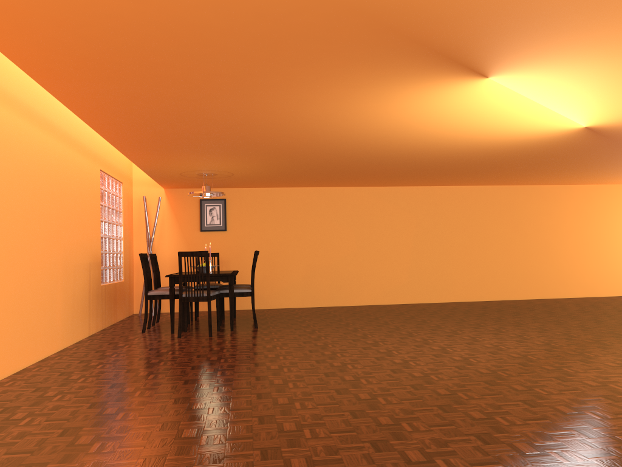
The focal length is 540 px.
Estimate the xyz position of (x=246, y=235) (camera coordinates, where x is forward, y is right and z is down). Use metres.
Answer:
(7.60, -0.90, 0.02)

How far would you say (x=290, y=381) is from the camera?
3141 mm

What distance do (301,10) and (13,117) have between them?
2463mm

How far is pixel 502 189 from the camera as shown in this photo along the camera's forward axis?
8.09m

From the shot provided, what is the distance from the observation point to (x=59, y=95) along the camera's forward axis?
3.20 metres

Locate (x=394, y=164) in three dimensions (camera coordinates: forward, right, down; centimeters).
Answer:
(595, 92, -76)

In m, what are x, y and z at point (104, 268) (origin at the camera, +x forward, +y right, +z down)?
(5.94, -2.28, 0.39)

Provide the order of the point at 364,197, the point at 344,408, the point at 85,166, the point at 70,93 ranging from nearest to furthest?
the point at 344,408, the point at 70,93, the point at 85,166, the point at 364,197

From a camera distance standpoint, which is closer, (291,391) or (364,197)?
(291,391)

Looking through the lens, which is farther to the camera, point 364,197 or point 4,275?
point 364,197

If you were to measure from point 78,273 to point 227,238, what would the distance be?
2785 millimetres

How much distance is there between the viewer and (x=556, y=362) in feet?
11.4

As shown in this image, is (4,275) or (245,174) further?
(245,174)

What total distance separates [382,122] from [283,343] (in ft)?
6.50

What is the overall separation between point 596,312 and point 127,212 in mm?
5877

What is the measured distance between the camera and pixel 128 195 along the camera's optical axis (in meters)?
7.16

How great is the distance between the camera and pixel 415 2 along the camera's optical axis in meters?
2.12

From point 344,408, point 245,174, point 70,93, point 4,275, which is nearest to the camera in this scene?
point 344,408

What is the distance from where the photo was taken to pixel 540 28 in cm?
241

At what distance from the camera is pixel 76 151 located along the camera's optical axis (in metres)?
5.00

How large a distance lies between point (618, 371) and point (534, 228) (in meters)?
5.23

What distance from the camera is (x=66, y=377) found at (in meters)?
3.41

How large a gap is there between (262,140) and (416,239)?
3980mm
